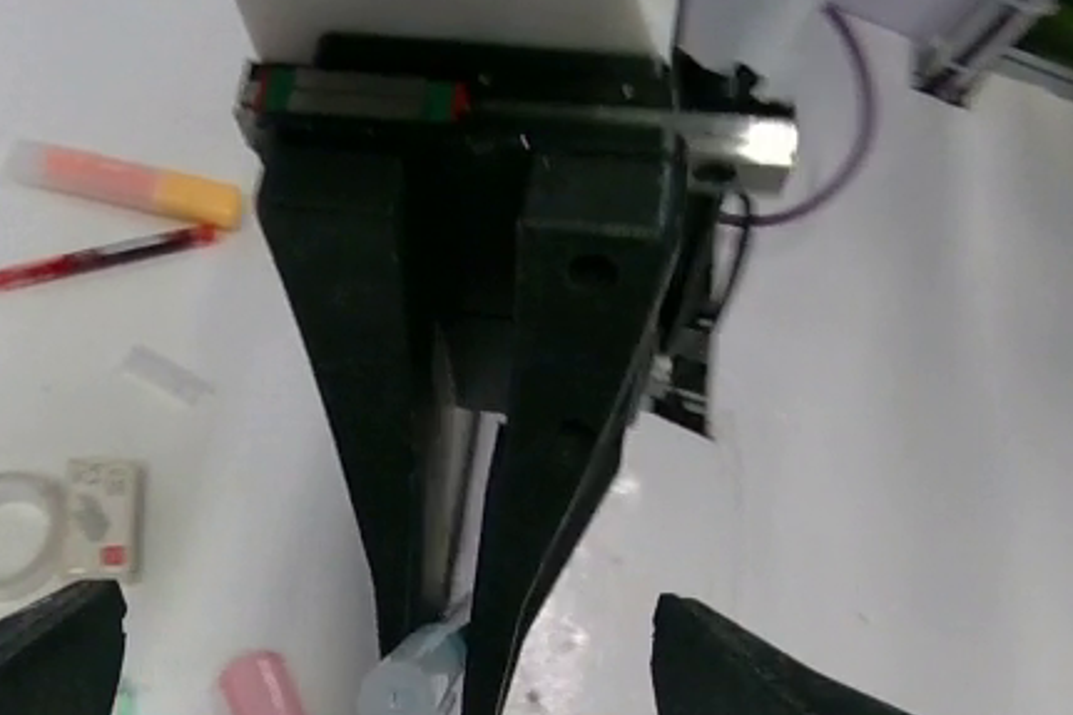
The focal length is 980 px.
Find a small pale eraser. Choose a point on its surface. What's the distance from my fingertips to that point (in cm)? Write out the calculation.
Where the fingertips would meet: pixel (380, 611), depth ~ 14.9 cm
Small pale eraser: pixel (103, 487), depth ~ 42.6 cm
Ahead = object depth - fingertip depth = 42.6 - 14.9 = 27.7 cm
Right of the fingertips ~ -13.2 cm
Down from the fingertips ~ -2.3 cm
Distance = sqrt(ahead**2 + right**2 + down**2) = sqrt(27.7**2 + (-13.2)**2 + (-2.3)**2) = 30.8 cm
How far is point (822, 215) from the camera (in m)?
0.63
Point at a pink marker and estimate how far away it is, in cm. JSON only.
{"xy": [257, 686], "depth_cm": 41.2}
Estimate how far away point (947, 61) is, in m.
0.69
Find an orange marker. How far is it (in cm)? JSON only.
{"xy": [53, 168], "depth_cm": 49.4}
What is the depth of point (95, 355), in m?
0.47
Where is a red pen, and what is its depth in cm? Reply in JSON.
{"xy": [190, 237], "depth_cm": 50.1}
